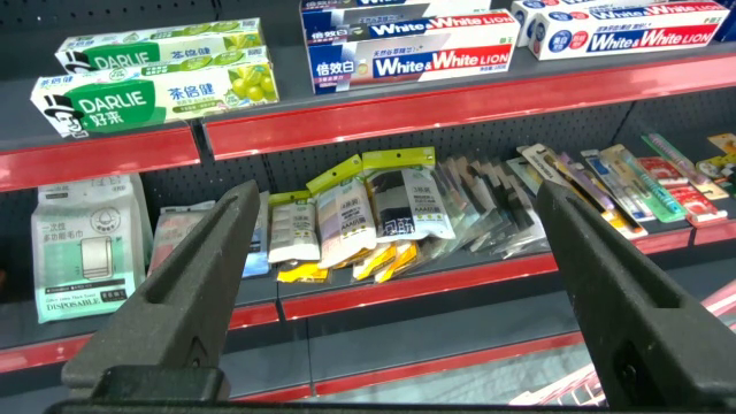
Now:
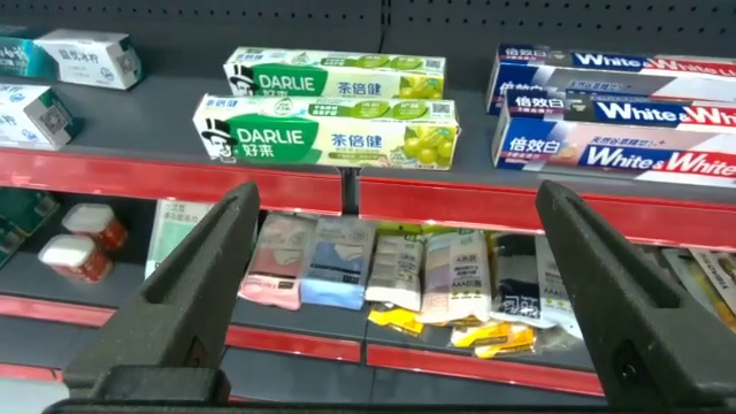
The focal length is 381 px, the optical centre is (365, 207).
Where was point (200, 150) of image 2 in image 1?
[50, 130]
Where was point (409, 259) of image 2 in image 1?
[303, 219]
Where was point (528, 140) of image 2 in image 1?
[329, 64]
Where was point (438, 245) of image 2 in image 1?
[326, 201]
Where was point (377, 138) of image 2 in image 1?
[208, 85]
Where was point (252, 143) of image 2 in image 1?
[98, 112]
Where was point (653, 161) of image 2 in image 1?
[423, 63]
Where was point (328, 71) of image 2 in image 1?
[158, 43]
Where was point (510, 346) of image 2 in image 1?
[401, 264]
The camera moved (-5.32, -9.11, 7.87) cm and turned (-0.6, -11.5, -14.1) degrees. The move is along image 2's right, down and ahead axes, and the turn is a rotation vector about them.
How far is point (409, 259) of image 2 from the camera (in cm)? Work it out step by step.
In image 1: (303, 219)
Lens distortion: small
With the camera's turn undone = (303, 219) rotated by (0.6, 11.5, 14.1) degrees = (379, 209)
Shift in y = 209 − 259 = -50 px
Pixels from centre = 209 − 207 = 2 px
Depth = (focal length × move down − pixels from centre × move ahead) / shift = (381 × (-9.11) − 2 × 7.87) / (-50) = (-3470.91 − 15.74) / (-50) = -3486.65 / (-50) = 69.7 cm
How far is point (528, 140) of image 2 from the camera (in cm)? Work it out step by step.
In image 1: (329, 64)
Lens distortion: small
With the camera's turn undone = (329, 64) rotated by (0.6, 11.5, 14.1) degrees = (442, 63)
Shift in x = 442 − 528 = -86 px
Pixels from centre = 442 − 365 = 77 px
Depth = (focal length × move right − pixels from centre × move ahead) / shift = (381 × (-5.32) − 77 × 7.87) / (-86) = (-2026.92 − 605.99) / (-86) = -2632.91 / (-86) = 30.6 cm
